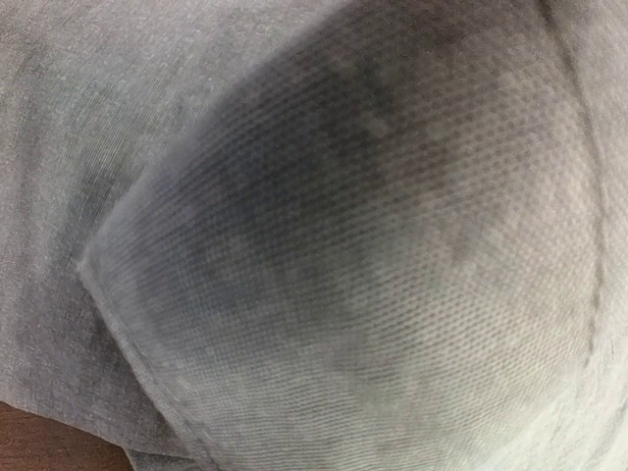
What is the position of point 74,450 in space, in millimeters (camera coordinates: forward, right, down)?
(70, -79, 66)

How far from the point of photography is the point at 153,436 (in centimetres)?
7.3

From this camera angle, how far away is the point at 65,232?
0.077 metres

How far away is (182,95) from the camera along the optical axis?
0.083m

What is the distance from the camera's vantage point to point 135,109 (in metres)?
0.081

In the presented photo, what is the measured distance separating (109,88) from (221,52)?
38 millimetres

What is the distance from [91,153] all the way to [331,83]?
7.6 centimetres

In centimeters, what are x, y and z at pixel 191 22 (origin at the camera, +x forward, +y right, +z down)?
(8.6, -4.3, -7.4)

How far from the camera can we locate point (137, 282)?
0.064 m

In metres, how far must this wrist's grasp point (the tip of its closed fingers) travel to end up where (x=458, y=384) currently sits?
0.055

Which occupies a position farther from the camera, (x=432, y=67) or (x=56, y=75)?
(x=56, y=75)

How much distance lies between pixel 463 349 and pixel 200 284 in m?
0.050

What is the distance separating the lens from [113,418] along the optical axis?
0.072 m

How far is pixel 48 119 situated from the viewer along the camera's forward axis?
79mm

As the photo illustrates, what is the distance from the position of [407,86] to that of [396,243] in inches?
0.98

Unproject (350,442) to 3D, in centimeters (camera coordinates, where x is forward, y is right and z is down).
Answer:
(5.8, 0.6, 3.9)

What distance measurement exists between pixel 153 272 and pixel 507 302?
6.8 centimetres

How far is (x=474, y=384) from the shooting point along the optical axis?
5.2 cm

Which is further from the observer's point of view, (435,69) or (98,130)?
(98,130)

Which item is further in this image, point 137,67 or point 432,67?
point 137,67

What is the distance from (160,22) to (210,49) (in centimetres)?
2.6

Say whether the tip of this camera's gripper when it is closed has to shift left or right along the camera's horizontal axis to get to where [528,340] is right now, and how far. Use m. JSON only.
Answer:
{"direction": "right", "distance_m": 0.037}

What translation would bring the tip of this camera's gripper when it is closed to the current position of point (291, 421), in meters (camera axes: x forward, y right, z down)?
(-0.034, -0.007, -0.018)

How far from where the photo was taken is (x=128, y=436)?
72mm
